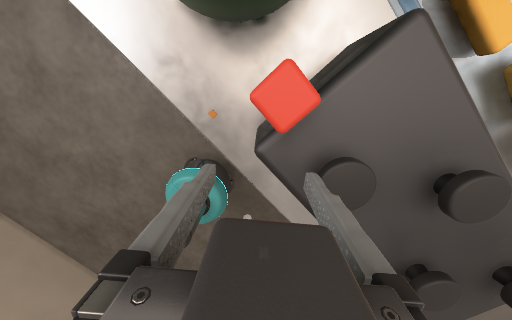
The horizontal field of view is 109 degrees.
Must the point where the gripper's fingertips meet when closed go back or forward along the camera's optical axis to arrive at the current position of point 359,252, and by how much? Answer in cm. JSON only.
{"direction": "back", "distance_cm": 8.5}

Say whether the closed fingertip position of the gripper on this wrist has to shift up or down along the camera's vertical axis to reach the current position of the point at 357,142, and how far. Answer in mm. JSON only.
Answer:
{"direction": "up", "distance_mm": 39}

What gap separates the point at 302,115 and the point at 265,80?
0.054 metres

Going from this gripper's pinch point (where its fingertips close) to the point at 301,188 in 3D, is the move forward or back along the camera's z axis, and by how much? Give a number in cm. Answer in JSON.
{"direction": "forward", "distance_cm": 10.7}

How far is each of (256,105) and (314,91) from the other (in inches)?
2.46

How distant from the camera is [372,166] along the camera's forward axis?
10.22 inches

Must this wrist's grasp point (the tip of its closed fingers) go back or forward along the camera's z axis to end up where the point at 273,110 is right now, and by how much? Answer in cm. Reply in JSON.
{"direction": "forward", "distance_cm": 3.1}

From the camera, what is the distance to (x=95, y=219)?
158.5 cm

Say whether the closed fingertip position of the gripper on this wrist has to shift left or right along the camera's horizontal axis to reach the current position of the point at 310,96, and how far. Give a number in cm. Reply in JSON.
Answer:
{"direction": "right", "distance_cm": 5.3}

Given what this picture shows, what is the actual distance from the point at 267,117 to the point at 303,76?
0.180 ft

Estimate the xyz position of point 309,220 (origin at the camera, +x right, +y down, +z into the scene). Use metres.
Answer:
(0.148, 0.167, 0.508)

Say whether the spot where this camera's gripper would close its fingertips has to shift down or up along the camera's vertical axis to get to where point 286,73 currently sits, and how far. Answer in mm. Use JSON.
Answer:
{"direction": "up", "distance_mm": 103}

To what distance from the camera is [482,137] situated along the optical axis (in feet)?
0.792

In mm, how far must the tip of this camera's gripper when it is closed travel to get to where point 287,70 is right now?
110

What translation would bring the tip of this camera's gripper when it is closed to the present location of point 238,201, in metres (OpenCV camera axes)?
(-0.145, 0.319, 1.314)

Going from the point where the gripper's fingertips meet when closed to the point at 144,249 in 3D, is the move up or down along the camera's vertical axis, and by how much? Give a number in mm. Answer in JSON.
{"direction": "down", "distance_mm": 21}

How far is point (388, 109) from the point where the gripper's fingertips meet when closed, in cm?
19.3

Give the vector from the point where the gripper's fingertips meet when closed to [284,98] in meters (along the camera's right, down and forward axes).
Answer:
(0.026, -0.080, 0.027)

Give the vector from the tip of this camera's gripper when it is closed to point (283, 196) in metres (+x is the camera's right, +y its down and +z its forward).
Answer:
(0.069, 0.081, 0.317)

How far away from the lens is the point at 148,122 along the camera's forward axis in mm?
1286
